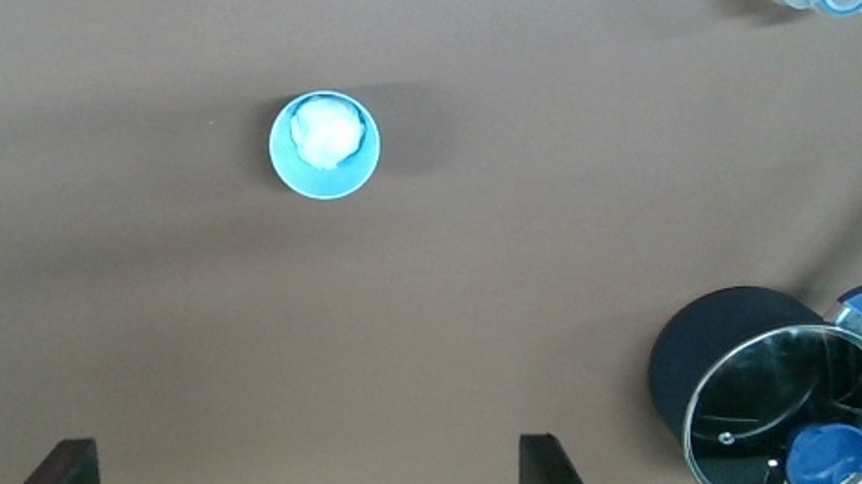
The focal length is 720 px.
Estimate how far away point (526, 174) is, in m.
0.587
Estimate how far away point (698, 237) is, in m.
0.602
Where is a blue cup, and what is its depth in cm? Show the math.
Pixel: (320, 183)
Endpoints: (270, 145), (379, 145)
Span in the image = 379 − 270 = 109 px
Actual span ≈ 8.4 cm
Distance from the camera = focal length × actual span ÷ span in the image = 720 × 8.4 ÷ 109 = 55.5 cm
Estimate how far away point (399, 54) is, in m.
0.562
